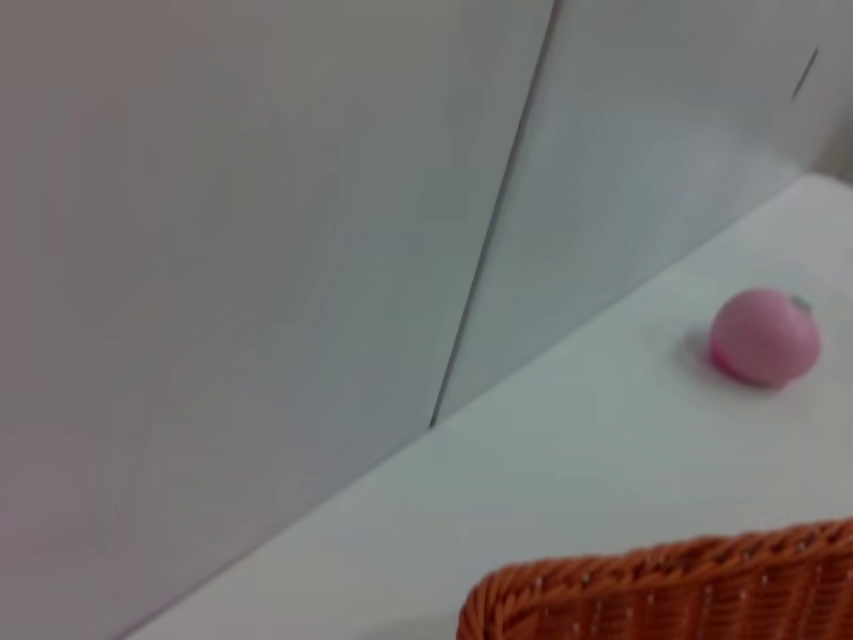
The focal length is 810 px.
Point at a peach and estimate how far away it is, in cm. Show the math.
Location: (763, 338)
Edges: (752, 384), (779, 290)
Size in pixels = √((779 - 752)² + (384 - 290)²) = 98 px
Real size ≈ 7.1 cm
Depth = focal length × real size / size in pixels = 810 × 7.1 / 98 = 58.7 cm
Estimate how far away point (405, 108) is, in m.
0.28
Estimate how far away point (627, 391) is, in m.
0.57
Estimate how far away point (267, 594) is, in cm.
37.9
